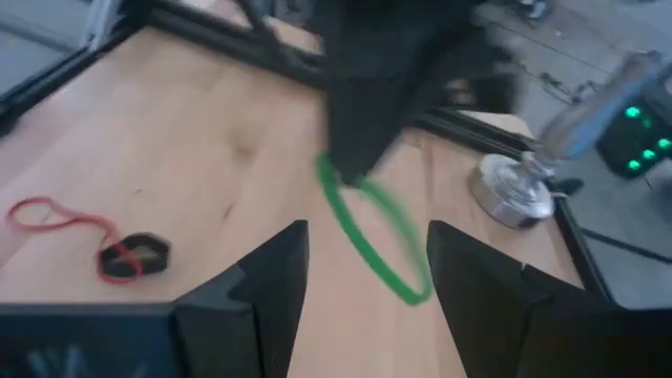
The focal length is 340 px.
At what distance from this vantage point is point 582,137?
16.86 inches

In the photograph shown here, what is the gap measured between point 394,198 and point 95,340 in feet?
1.42

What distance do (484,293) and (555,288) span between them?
0.01m

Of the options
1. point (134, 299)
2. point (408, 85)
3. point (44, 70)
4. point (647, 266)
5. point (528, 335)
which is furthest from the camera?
point (647, 266)

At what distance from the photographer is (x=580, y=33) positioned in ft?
12.04

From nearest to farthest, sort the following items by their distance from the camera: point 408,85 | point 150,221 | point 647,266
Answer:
point 408,85, point 150,221, point 647,266

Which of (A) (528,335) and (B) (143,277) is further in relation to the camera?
(B) (143,277)

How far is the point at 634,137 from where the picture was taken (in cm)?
279.3

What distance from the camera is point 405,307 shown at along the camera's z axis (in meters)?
0.35

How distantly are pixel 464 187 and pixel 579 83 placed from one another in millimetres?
4148

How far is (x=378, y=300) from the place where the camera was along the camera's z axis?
348 mm

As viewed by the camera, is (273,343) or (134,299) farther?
(134,299)

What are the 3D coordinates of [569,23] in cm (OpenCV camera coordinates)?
(254.6, -178.4, 369.6)

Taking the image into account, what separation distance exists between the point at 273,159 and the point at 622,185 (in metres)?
3.33

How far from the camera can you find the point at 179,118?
0.42 m

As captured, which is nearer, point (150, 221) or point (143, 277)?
point (143, 277)

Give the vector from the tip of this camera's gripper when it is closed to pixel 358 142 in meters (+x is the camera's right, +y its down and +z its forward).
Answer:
(-0.003, -0.034, 0.009)

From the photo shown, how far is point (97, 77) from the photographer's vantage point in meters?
0.42

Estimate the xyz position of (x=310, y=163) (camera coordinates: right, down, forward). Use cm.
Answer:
(-3.4, -3.1, 44.7)

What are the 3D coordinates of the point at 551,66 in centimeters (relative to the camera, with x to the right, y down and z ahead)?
(243.2, -136.0, 382.8)

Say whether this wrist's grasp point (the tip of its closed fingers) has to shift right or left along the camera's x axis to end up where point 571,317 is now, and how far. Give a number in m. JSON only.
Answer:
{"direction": "right", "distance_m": 0.027}

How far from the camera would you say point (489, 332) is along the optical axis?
73 mm

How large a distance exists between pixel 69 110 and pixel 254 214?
23.6 centimetres

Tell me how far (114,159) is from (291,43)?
0.39m

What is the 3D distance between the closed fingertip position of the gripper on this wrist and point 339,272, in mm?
256

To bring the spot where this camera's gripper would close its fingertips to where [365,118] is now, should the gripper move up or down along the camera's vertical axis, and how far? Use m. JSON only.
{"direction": "up", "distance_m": 0.042}

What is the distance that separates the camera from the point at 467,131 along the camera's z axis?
61.5 centimetres
